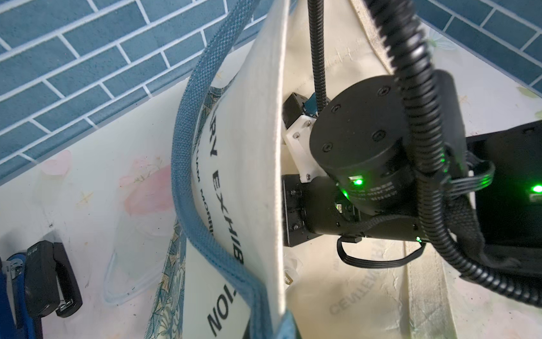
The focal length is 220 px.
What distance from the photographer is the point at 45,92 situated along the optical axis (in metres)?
0.376

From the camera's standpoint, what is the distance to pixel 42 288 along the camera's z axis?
26.6 centimetres

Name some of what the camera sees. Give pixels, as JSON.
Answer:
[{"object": "blue strap", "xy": [183, 172]}]

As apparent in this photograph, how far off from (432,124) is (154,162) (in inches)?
16.40

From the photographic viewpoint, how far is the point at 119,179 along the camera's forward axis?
379 mm

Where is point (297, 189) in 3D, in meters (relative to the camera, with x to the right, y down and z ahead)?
(0.024, 0.019, 0.196)

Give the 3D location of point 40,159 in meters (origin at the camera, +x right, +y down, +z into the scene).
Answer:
(-0.444, -0.018, 0.419)

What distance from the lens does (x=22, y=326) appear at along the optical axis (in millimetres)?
267

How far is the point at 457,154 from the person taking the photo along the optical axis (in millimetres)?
81

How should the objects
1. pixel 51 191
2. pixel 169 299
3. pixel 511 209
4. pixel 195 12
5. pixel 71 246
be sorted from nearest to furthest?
1. pixel 511 209
2. pixel 169 299
3. pixel 71 246
4. pixel 51 191
5. pixel 195 12

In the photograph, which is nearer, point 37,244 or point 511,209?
point 511,209

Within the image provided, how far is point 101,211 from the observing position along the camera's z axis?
1.162 feet

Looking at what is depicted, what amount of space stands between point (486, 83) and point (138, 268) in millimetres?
723

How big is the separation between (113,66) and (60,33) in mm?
77

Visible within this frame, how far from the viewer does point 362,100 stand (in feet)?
0.390

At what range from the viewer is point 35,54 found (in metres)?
0.341

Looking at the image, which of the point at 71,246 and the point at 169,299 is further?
the point at 71,246

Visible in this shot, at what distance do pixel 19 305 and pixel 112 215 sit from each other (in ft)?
0.495
